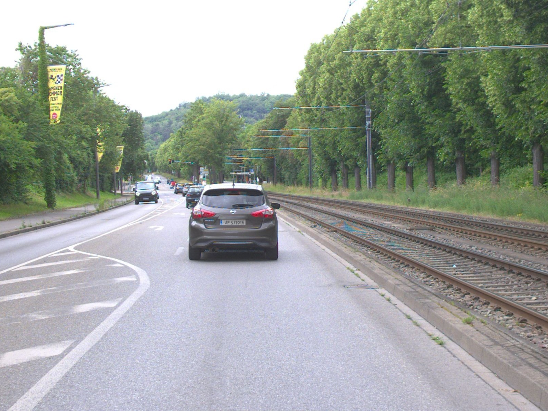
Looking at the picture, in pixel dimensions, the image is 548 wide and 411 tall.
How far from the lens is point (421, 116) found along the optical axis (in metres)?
74.2

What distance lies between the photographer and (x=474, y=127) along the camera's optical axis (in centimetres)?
6416

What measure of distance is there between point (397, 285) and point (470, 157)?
50.8 meters

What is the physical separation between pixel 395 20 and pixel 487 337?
64681 millimetres

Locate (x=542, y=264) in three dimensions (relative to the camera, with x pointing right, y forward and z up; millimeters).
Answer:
(4982, 21869, -1095)

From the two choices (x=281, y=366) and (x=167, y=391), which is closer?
(x=167, y=391)

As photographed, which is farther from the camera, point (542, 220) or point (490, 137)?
point (490, 137)

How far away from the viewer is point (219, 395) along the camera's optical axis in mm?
8523

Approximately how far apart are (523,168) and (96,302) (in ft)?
164

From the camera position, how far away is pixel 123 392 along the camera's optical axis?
28.5 ft

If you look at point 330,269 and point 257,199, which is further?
point 257,199

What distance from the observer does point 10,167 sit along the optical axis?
5822cm

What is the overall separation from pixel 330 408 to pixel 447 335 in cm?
419

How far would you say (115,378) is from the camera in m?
9.23

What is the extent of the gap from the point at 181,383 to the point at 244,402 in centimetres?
85

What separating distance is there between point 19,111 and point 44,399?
5456 cm

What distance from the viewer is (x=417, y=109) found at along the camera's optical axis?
7394 centimetres

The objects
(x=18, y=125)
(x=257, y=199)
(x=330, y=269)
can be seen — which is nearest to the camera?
(x=330, y=269)

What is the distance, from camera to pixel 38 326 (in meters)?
12.6

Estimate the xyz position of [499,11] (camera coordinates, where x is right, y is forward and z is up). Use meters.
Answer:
(9.60, 50.05, 8.19)

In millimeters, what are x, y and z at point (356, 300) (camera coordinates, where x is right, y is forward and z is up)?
(1072, 15324, -1235)

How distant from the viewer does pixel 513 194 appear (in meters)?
49.8

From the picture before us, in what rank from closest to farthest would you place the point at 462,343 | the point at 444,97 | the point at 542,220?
the point at 462,343 < the point at 542,220 < the point at 444,97
